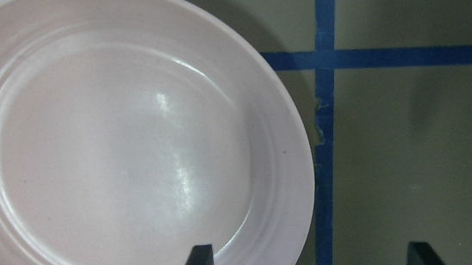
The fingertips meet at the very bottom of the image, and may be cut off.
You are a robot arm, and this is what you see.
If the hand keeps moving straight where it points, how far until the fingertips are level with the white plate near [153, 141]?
2.3in
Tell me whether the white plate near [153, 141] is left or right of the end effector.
left
